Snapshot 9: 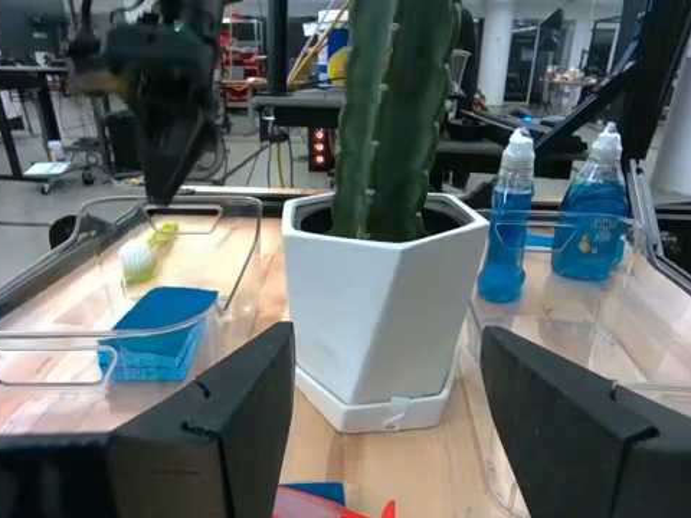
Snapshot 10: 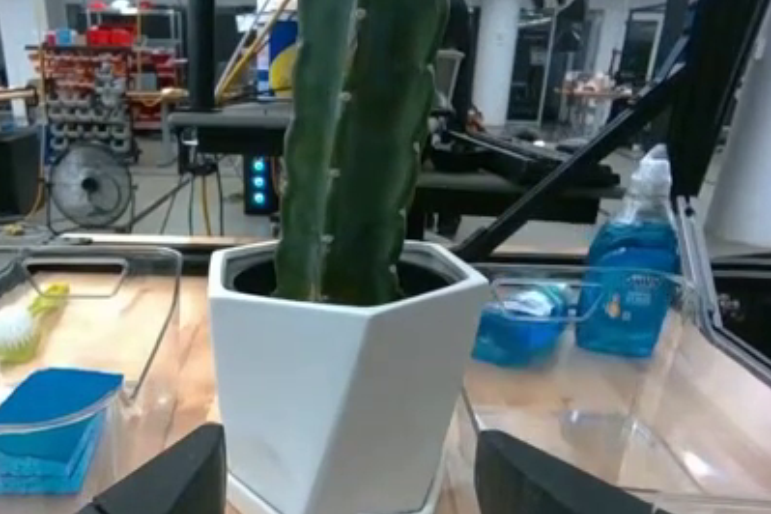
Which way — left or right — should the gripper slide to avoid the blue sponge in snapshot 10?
right

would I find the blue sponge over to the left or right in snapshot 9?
left

